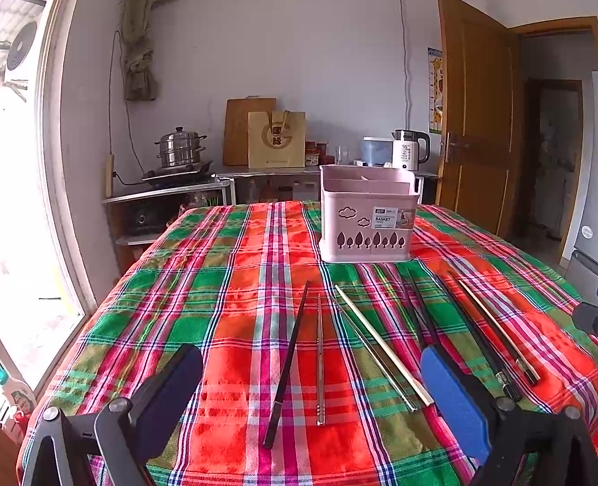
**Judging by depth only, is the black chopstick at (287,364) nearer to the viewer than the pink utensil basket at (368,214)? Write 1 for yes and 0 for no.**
1

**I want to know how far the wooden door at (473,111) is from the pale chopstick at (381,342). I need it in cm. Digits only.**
168.0

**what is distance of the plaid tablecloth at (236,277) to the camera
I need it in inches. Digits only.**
15.1

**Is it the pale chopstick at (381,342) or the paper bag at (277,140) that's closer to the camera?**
pale chopstick

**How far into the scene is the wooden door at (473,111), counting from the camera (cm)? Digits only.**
128.2

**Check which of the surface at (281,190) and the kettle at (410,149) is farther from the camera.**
surface at (281,190)

